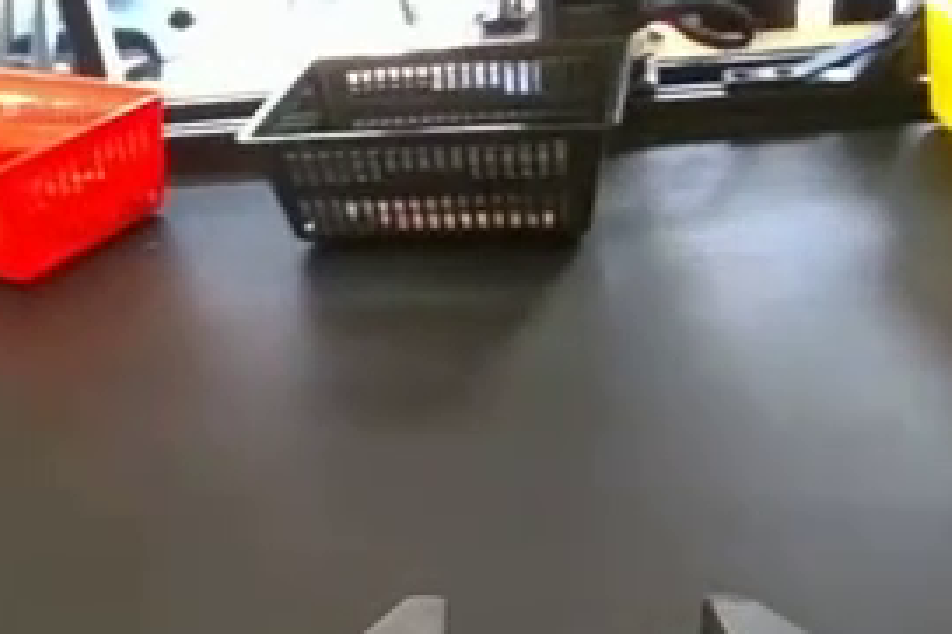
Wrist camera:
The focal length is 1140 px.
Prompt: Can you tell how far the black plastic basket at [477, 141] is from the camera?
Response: roughly 44.4 centimetres

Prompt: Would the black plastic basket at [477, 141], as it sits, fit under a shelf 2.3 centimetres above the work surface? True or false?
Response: false

